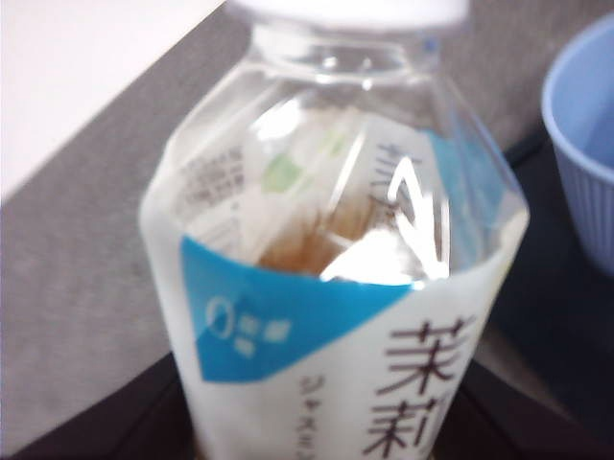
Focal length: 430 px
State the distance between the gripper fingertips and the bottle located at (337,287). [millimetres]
The bottle located at (337,287) is 73 mm away.
